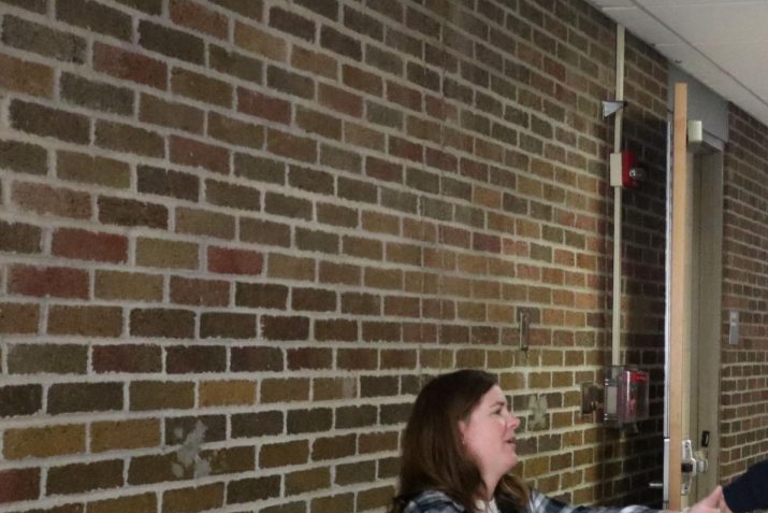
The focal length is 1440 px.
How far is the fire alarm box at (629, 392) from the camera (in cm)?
537.9
